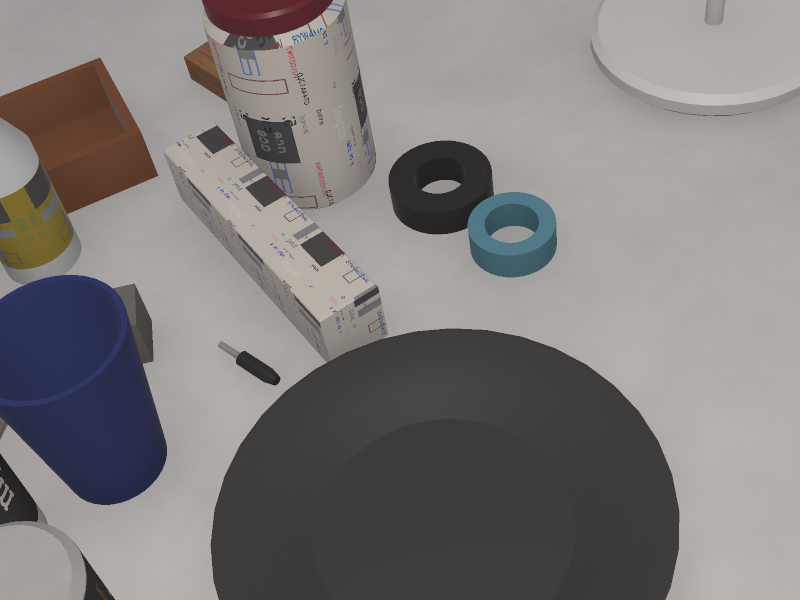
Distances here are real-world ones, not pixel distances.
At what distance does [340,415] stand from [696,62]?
0.34 meters

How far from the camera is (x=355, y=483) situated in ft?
1.88

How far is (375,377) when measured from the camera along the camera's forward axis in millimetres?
603

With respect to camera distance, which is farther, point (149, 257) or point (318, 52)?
point (149, 257)

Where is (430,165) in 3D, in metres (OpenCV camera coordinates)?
(0.019, -0.085, 0.706)

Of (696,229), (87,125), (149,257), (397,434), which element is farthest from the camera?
(87,125)

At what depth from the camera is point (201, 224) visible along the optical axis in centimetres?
71.9

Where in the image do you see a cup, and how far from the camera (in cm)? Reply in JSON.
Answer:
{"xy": [94, 415], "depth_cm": 52.3}

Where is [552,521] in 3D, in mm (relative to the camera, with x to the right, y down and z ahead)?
(74, 108, 545)

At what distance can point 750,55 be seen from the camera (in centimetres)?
73.0

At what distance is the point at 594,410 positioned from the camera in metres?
0.57

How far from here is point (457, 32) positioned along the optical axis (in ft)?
2.68

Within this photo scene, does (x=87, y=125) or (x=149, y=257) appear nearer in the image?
(x=149, y=257)

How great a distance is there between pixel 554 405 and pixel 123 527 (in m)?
0.23

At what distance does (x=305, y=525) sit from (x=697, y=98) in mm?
370

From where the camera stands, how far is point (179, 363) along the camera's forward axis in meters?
0.65

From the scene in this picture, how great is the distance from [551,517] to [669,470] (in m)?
0.06

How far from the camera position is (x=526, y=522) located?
1.794 feet
